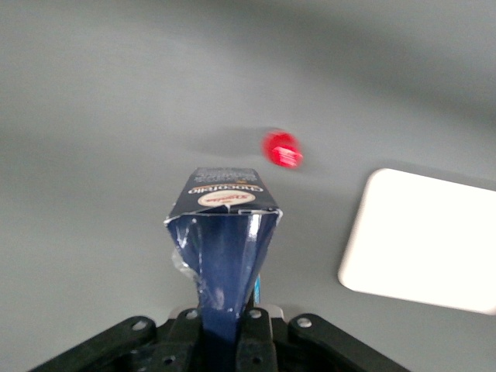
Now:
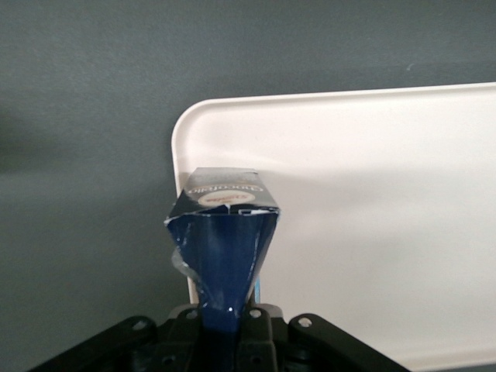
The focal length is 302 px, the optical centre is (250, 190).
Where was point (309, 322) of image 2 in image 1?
on the gripper
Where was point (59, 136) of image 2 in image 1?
[98, 117]
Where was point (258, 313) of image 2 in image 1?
on the gripper
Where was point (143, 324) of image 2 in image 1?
on the gripper
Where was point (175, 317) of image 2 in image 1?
on the gripper
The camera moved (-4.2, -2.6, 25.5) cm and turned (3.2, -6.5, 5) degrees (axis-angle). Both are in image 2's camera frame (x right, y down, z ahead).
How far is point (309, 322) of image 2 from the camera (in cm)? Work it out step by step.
Same point in image 1: it moves with the camera, so can't triangulate
Depth: about 10.7 cm
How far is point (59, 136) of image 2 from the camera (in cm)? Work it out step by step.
Same point in image 1: (98, 117)
Lens distortion: small
With the camera's turn undone = (98, 117) rotated by (-3.2, 6.5, -5) degrees = (135, 149)
Parallax in x = 135 - 59 = 76 px
Pixels from centre = 135 - 250 = -115 px
Depth = (focal length * move right - pixels from centre * move ahead) / parallax = (302 * (-4.2) - (-115) * 25.5) / 76 = (-1268.4 - (-2932.5)) / 76 = 1664.1 / 76 = 21.9 cm
